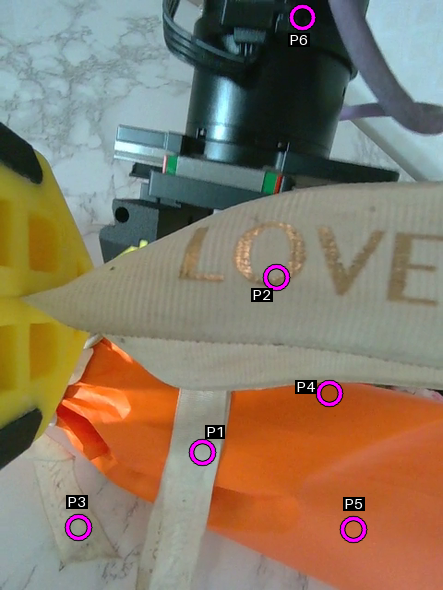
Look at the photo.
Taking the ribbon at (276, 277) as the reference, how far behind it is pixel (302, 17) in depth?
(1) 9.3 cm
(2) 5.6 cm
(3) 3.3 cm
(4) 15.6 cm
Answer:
(2)
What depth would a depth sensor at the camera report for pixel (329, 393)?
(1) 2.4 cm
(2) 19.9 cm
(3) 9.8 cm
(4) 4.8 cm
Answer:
(2)
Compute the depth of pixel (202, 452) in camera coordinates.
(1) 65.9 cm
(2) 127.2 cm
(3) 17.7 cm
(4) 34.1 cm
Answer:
(3)
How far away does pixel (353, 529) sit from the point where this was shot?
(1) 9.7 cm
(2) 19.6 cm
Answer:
(2)
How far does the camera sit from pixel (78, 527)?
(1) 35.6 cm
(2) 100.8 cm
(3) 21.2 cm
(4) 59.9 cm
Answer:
(3)
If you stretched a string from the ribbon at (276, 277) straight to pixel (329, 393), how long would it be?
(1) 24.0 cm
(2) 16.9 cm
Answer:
(2)
